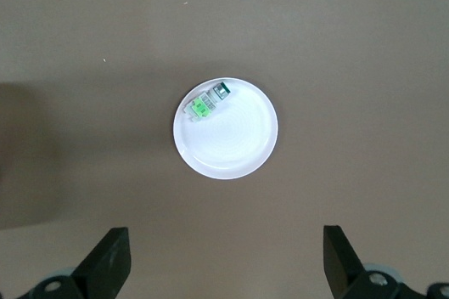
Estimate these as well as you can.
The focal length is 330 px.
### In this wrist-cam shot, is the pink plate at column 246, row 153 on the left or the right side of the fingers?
right

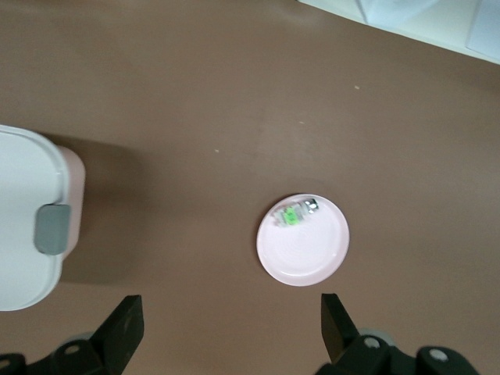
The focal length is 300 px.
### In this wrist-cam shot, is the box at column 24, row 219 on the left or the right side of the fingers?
left

